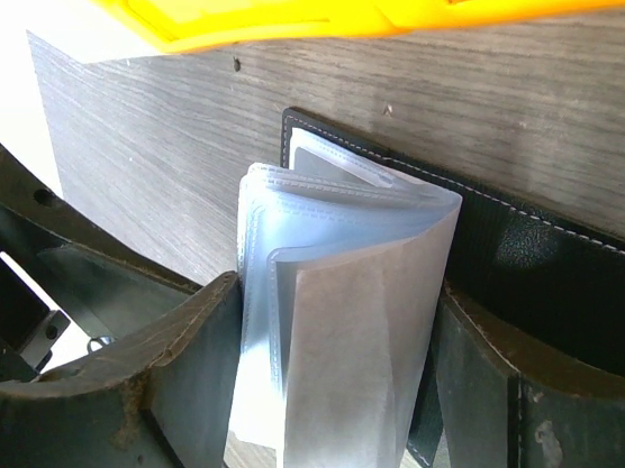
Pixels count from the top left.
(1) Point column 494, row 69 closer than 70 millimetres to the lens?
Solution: No
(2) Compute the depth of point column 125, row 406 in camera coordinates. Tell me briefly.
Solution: Point column 125, row 406 lies at roughly 65 millimetres from the camera.
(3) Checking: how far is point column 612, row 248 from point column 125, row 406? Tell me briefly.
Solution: The Euclidean distance from point column 612, row 248 to point column 125, row 406 measures 101 millimetres.
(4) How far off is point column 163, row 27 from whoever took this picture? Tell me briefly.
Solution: The camera is separated from point column 163, row 27 by 167 millimetres.
